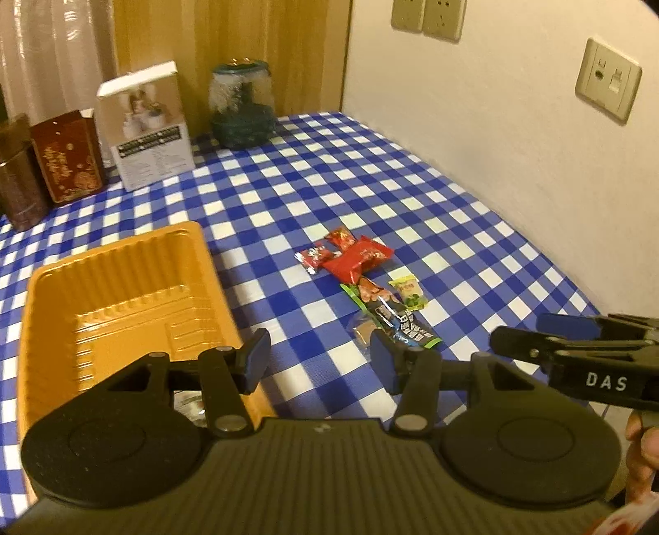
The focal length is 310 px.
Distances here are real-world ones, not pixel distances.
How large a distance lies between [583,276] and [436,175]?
0.318 metres

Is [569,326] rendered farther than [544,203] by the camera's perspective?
No

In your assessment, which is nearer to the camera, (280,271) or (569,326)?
(569,326)

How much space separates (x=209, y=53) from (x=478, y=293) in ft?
2.049

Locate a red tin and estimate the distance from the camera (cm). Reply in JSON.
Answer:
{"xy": [68, 158], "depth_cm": 36.9}

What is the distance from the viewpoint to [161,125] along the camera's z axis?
41.0 centimetres

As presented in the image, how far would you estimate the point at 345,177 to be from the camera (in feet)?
1.629

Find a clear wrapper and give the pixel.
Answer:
[189,407]

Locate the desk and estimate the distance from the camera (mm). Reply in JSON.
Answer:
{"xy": [329, 197], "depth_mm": 454}

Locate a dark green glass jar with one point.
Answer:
(243,107)

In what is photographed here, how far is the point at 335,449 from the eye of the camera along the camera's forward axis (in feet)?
0.174

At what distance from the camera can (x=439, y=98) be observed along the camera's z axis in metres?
0.473

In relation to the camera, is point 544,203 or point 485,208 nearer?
point 544,203

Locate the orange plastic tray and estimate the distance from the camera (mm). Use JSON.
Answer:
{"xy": [123, 296], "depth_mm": 298}

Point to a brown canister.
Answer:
(18, 181)

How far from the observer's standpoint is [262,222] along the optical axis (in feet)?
1.335

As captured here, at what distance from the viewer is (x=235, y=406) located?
66 millimetres

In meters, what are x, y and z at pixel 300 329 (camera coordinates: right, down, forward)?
(-0.021, 0.067, 0.297)

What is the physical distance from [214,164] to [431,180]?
1.276ft

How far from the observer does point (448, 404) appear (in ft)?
0.793

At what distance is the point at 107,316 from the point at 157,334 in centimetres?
7.4

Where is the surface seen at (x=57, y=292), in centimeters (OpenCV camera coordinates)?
(-29.4, 3.6, 24.8)

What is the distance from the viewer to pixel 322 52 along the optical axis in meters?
0.596
